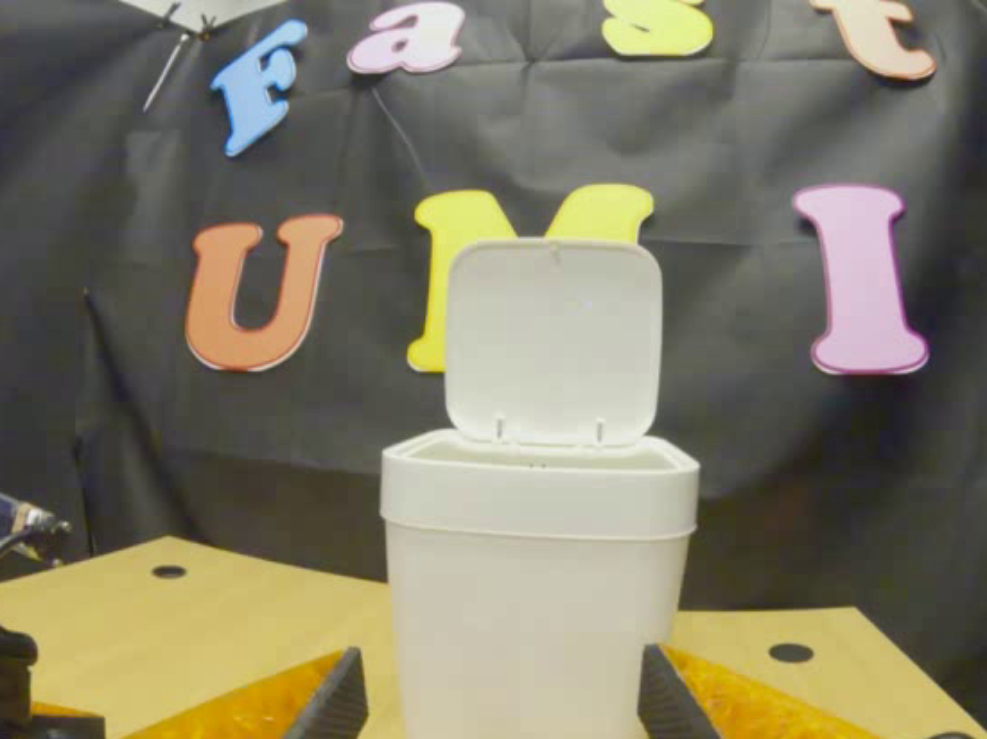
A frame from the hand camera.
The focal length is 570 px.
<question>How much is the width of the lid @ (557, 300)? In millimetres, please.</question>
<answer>Around 186mm</answer>
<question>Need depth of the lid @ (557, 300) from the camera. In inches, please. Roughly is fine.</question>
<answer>Around 19in</answer>
